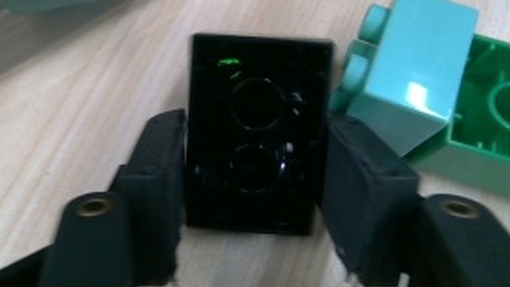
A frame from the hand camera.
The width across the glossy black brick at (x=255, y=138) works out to 2.9 centimeters.
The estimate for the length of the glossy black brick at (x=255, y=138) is 4.3 centimeters.
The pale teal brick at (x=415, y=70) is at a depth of 8.8 centimeters.
